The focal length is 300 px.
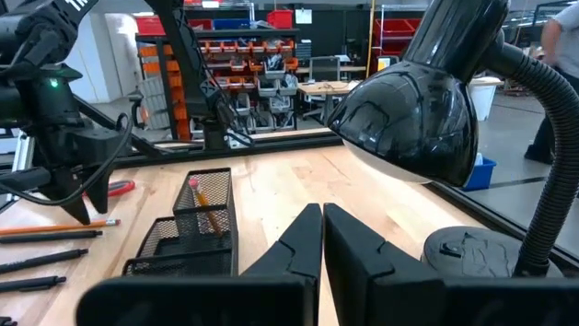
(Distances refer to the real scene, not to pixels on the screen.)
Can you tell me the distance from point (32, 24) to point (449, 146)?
46.5 cm

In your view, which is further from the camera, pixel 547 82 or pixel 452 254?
pixel 452 254

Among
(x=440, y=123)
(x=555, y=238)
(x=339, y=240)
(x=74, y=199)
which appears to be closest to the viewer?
(x=339, y=240)

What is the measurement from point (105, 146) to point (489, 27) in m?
0.42

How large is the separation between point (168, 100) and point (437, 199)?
233.2 centimetres

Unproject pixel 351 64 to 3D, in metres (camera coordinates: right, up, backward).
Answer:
(0.777, 1.245, -3.731)

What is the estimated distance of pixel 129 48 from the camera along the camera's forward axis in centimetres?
443.7

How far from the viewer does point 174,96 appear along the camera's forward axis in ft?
7.79

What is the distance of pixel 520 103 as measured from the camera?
14.260ft

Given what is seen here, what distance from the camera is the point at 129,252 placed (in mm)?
378

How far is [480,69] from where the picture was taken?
0.749 feet

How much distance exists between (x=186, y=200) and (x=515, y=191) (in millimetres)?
2494

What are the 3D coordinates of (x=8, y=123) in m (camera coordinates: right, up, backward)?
(-0.342, 0.048, -0.360)

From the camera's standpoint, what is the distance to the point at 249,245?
0.39 metres

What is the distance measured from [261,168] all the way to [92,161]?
31.7 cm

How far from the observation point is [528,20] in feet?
12.65

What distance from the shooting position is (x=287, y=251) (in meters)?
0.07

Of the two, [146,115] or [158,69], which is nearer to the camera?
[158,69]

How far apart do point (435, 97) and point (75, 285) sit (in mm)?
408

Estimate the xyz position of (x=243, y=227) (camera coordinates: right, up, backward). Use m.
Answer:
(-0.066, -0.092, -0.426)

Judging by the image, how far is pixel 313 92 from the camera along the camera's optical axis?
2503mm

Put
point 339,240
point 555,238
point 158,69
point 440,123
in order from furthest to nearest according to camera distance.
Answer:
1. point 158,69
2. point 555,238
3. point 440,123
4. point 339,240

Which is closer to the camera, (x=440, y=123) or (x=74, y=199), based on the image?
(x=440, y=123)
